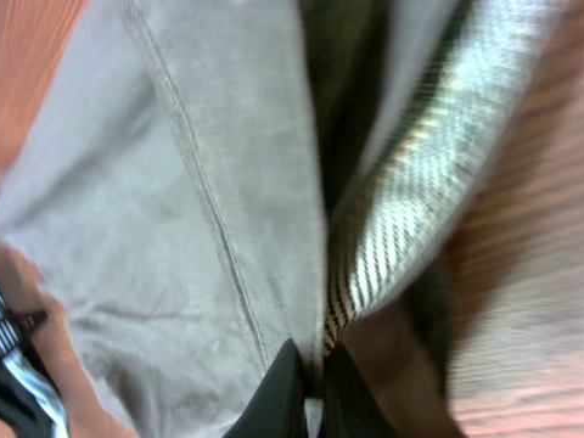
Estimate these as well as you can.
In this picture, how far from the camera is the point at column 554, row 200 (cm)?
15.4 cm
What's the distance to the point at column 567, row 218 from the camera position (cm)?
15.4 cm
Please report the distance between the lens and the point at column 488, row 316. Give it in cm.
18.9 cm
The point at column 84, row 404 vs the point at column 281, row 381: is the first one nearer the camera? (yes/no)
no
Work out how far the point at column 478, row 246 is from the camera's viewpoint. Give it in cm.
17.8 cm
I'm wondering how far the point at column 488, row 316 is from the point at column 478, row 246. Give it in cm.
3.9 cm
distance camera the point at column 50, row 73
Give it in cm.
31.0 cm
